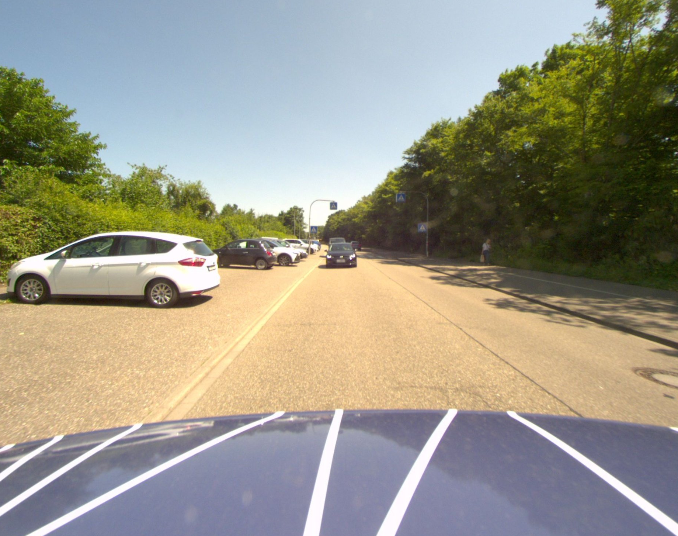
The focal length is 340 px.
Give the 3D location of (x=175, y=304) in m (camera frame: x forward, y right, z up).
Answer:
(7.19, -3.47, -0.75)

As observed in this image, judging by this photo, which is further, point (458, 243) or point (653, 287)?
point (458, 243)

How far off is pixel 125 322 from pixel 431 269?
1631cm

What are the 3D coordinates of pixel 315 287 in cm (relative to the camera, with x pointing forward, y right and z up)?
(1185, -82, -65)

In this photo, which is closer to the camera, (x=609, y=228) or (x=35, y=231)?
(x=35, y=231)

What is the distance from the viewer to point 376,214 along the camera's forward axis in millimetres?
61439

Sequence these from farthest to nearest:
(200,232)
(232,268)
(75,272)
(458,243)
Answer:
(458,243) → (200,232) → (232,268) → (75,272)

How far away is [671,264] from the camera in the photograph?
1104 cm

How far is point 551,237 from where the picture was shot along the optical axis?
18.1 m

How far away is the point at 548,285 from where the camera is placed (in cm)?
1227

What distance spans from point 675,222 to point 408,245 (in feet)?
121

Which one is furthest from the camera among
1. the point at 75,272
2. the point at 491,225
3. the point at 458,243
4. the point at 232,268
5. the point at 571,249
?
the point at 458,243

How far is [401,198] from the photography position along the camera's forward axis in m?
30.7

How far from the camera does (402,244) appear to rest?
169 feet

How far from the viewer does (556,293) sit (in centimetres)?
1064

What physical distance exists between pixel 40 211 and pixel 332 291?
29.5 ft

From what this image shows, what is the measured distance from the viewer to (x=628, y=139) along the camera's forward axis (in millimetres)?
14071

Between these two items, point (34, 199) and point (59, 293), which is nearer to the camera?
point (59, 293)

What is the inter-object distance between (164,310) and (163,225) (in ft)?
34.8

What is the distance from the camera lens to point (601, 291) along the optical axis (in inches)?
419

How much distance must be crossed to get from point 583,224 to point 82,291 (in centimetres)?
1828

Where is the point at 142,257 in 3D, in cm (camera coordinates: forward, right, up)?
(717, -421, 23)

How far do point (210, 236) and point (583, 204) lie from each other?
1991 cm
